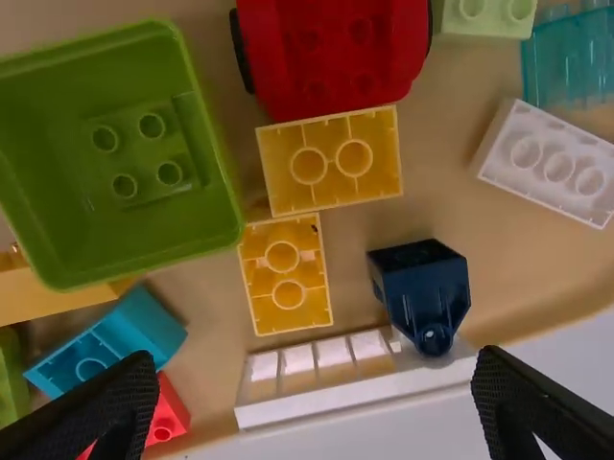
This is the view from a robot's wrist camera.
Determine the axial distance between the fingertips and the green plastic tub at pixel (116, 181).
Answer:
6.1 centimeters.
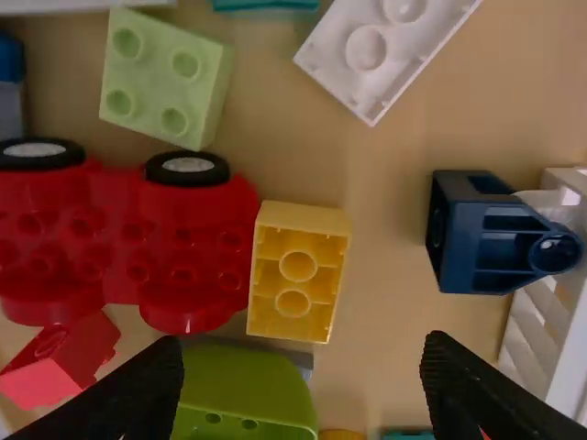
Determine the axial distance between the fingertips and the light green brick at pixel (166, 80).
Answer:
3.9 centimeters.
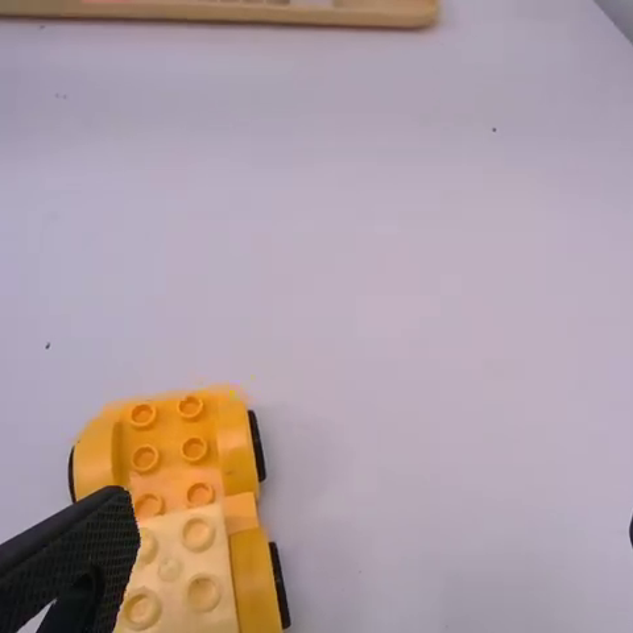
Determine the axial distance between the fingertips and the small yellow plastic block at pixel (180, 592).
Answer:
2.3 centimeters.
